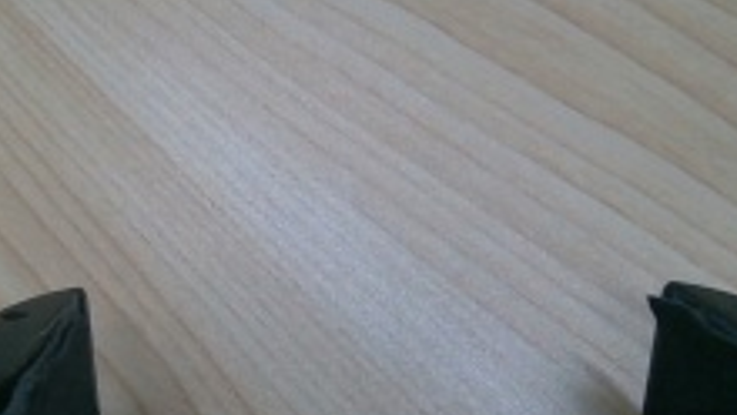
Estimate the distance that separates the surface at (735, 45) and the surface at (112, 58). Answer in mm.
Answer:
Close to 120 millimeters.
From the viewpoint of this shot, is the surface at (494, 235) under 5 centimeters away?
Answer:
no
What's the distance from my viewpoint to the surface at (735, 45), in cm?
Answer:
Close to 15.0 centimeters.
